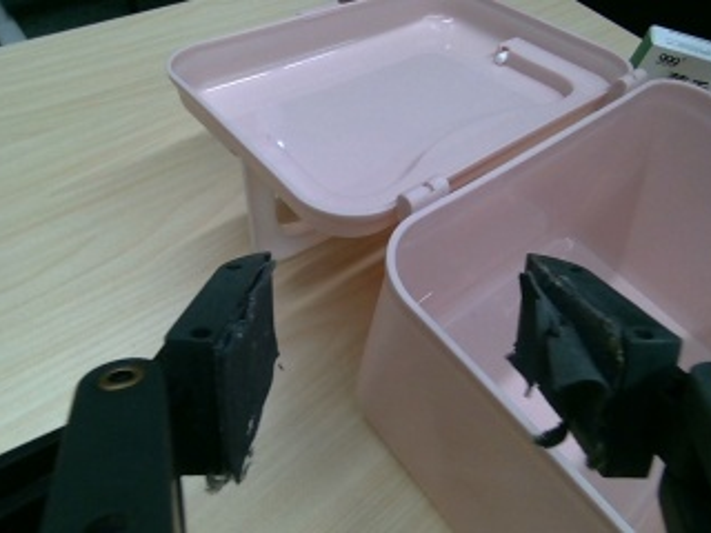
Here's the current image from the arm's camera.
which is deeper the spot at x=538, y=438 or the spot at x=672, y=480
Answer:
spot at x=538, y=438
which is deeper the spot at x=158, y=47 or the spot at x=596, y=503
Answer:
spot at x=158, y=47
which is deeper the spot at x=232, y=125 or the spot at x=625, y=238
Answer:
spot at x=625, y=238
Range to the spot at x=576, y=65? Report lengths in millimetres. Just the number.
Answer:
286
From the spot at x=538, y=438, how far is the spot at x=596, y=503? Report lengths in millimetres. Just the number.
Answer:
20
